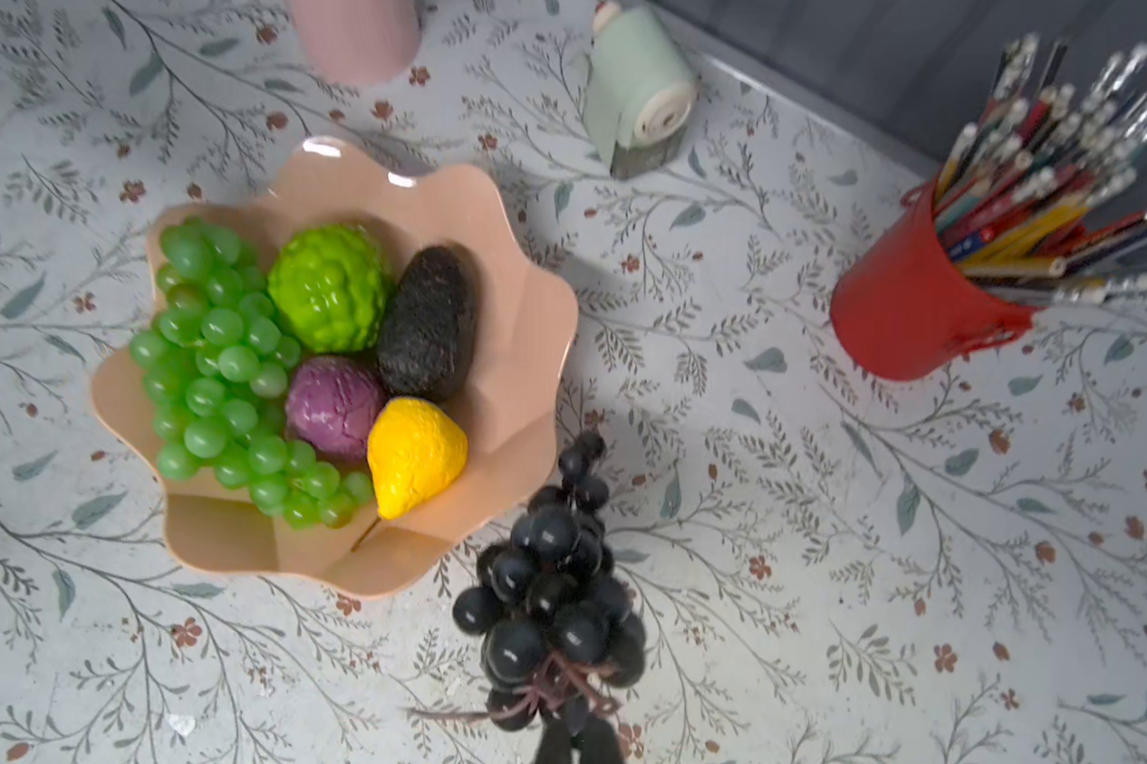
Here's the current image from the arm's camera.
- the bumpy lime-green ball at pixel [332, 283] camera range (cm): 32.8
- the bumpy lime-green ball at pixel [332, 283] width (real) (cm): 6.0
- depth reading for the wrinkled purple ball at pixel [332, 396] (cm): 32.8
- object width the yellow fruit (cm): 5.2
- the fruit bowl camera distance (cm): 32.5
